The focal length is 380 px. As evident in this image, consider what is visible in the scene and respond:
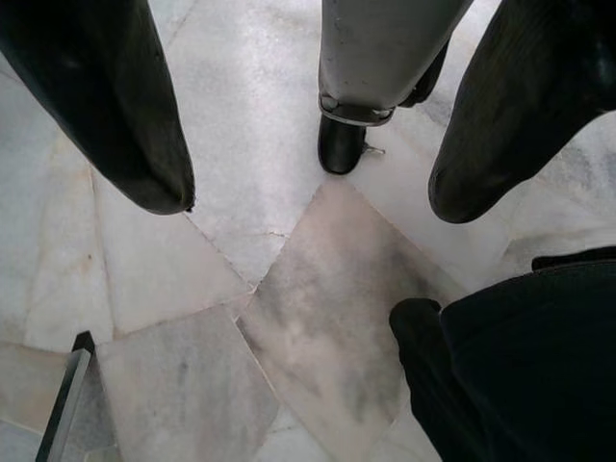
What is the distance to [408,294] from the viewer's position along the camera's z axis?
0.62 meters

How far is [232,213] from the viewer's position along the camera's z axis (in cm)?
62.2

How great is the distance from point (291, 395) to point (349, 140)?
417 millimetres

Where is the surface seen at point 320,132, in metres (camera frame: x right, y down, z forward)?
(0.020, -0.159, 0.582)

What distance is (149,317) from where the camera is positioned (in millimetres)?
630

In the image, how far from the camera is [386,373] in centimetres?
63.1

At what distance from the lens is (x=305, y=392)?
63.3 cm

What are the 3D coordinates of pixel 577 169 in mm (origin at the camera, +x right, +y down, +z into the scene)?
(438, -109, 615)

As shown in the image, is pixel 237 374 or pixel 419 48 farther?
pixel 237 374

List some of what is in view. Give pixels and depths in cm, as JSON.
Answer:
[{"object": "marble floor", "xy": [290, 319], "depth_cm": 62.8}]

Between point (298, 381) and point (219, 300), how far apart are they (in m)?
0.19

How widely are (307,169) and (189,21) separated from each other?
302 millimetres

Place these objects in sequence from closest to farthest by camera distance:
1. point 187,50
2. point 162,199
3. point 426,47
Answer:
point 162,199
point 426,47
point 187,50

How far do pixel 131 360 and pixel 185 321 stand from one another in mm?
111

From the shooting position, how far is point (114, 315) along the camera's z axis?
0.63 meters

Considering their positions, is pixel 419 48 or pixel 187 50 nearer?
pixel 419 48

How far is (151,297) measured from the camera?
62.9cm

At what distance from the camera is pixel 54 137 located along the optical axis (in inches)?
24.42
